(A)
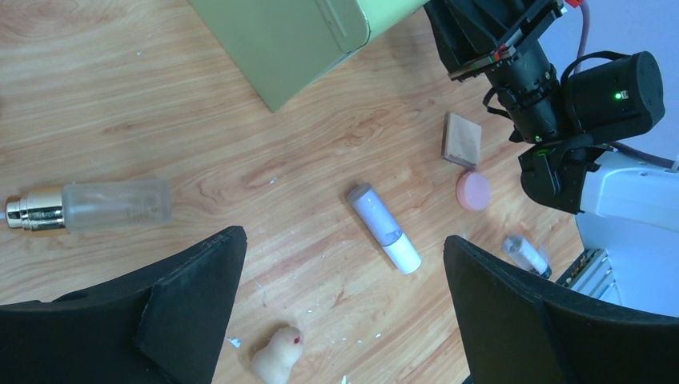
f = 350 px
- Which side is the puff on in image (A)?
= right
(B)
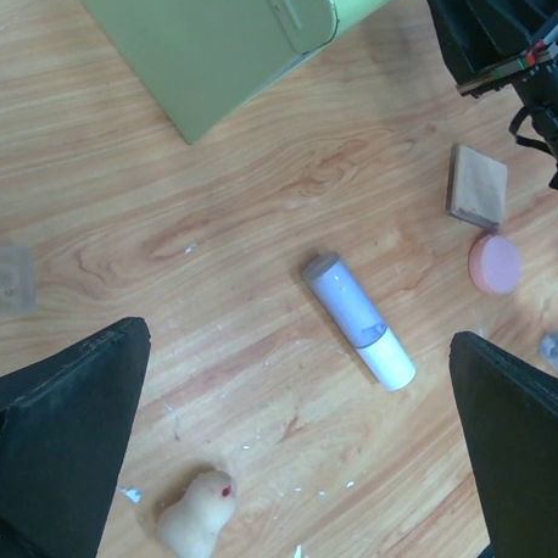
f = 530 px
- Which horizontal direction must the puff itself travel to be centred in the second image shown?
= left
